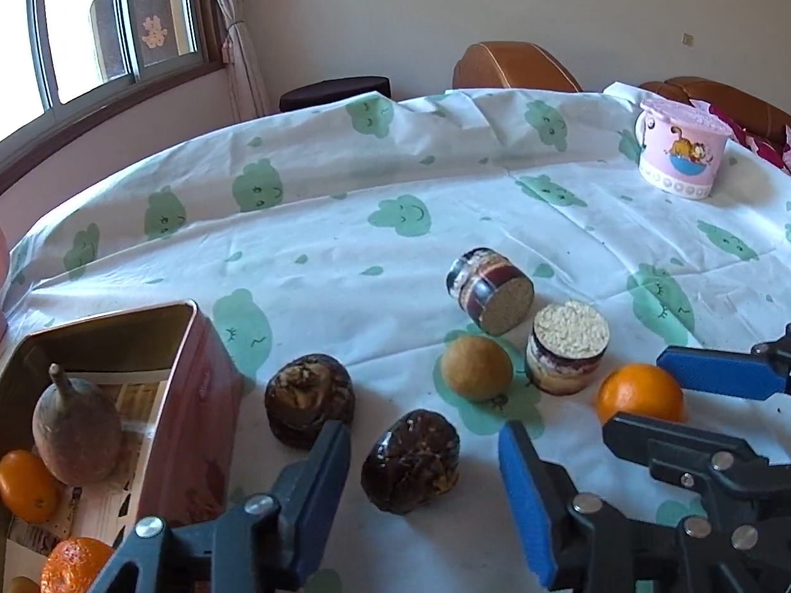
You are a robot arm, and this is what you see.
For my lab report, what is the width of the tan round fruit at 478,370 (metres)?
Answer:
approx. 0.029 m
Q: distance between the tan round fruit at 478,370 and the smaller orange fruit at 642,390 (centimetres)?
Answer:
approx. 6.4 cm
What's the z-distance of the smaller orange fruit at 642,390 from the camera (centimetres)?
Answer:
approx. 12.4 cm
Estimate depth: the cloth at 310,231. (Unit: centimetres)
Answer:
approx. 26.0 cm
